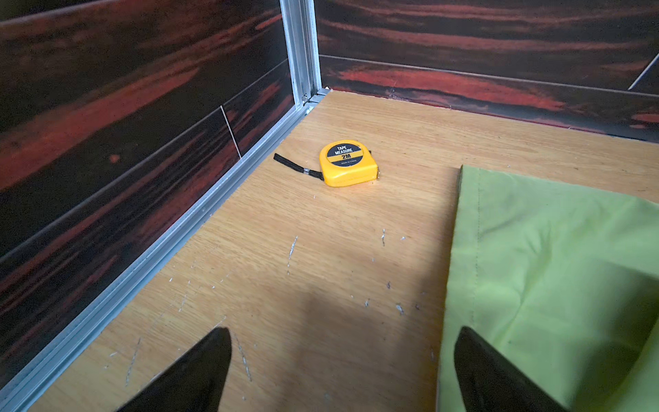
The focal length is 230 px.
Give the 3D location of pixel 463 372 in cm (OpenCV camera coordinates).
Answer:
(4.8, 5.9, 8.9)

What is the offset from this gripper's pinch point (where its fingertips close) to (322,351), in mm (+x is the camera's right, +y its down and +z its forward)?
(-12, 40, 65)

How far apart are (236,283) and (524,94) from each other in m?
0.434

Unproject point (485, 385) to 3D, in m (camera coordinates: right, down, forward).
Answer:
(0.047, 0.053, 0.075)

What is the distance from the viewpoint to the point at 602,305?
16.5cm

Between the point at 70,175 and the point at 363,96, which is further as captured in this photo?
the point at 363,96

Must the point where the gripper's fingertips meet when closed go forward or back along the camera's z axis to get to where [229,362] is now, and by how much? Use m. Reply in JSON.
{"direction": "back", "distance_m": 0.017}

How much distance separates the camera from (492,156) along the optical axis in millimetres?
285

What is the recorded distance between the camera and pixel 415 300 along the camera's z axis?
0.178m

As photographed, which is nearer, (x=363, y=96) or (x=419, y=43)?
(x=419, y=43)

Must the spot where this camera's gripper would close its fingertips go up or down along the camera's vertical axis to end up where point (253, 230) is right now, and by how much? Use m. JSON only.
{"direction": "up", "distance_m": 0.032}

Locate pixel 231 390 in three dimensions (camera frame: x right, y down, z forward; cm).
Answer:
(-3.9, 6.0, 8.2)

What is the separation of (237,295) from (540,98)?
17.64 inches

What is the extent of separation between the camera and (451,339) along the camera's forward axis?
5.76 inches

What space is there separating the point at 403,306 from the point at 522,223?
0.393 ft

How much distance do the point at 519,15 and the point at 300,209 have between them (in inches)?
13.49

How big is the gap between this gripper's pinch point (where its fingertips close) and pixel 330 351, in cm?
7.6

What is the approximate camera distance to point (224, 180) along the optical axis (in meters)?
0.303

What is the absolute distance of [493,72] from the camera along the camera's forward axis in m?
0.330

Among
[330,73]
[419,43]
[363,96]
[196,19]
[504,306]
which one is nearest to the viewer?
[504,306]

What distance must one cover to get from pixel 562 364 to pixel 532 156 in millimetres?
225

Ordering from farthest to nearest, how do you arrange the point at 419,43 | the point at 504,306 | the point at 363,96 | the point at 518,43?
the point at 363,96 → the point at 419,43 → the point at 518,43 → the point at 504,306

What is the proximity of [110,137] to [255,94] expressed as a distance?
206 mm

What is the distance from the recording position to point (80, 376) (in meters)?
0.156

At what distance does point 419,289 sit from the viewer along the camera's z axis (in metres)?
0.184

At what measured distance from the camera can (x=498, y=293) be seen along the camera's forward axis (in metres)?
0.161

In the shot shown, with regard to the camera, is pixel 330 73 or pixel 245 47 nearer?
pixel 245 47
